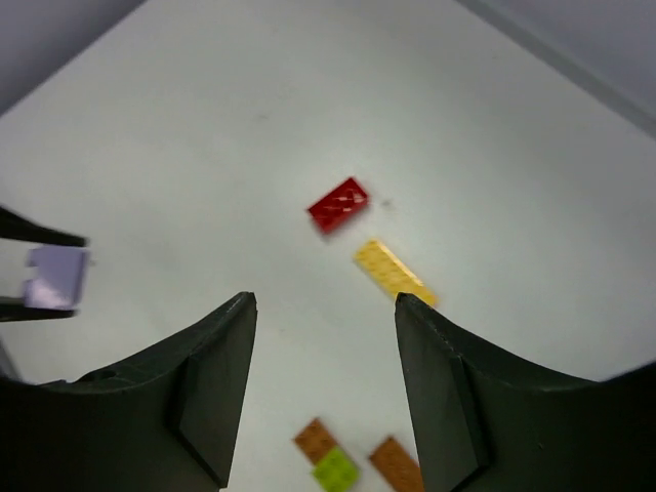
**Which one's nearer, the point at (414,321) or the point at (507,187)?**
the point at (414,321)

**What's the range from the camera to the red plate seen at (339,204)?**
17.3 in

**What's the range from the camera to the point at (626,312)?**
15.2 in

**How far is the point at (258,334) away from the red plate seen at (339,204)?**
6.5 in

**between the point at (29,212) and the point at (258,334) which is further from camera**
the point at (29,212)

**Report the depth value at the point at (335,167).**
18.5 in

